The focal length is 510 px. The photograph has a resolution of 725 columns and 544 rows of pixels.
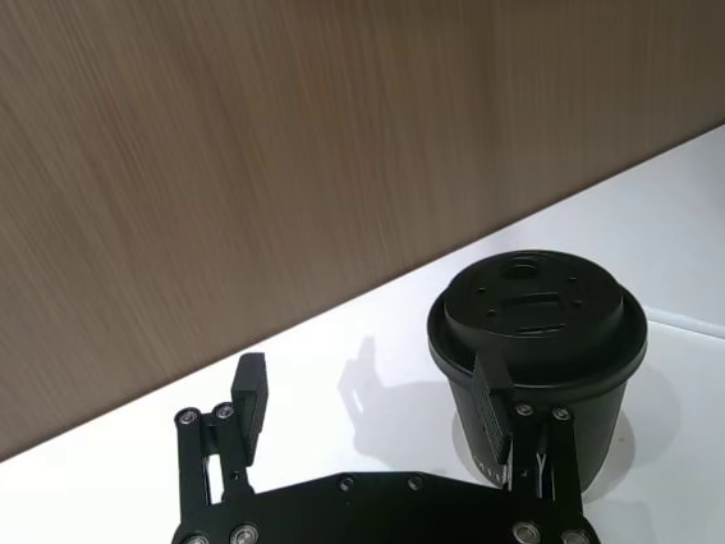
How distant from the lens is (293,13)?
0.317 metres

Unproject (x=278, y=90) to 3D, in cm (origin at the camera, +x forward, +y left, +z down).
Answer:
(33.1, 5.6, -12.0)

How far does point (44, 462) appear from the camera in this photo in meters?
0.345

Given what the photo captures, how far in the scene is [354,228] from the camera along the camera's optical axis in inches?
15.73

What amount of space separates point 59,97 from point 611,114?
45.8 cm

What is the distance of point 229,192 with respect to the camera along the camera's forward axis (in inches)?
13.51

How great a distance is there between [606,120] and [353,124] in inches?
10.55

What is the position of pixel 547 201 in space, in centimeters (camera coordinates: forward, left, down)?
(48.7, -17.8, -6.8)

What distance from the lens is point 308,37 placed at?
0.327m

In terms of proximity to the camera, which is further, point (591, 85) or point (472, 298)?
point (591, 85)

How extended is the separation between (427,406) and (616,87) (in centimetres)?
35.6

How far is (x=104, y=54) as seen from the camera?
0.278 m

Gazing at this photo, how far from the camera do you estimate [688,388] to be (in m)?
0.291

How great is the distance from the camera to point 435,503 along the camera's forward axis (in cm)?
10.1

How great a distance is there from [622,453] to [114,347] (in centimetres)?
32.5

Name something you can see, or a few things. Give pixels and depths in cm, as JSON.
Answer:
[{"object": "small black lidded paper cup", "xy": [533, 338], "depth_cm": 19.1}]

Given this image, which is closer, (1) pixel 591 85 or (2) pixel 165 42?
(2) pixel 165 42

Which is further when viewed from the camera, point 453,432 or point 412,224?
point 412,224
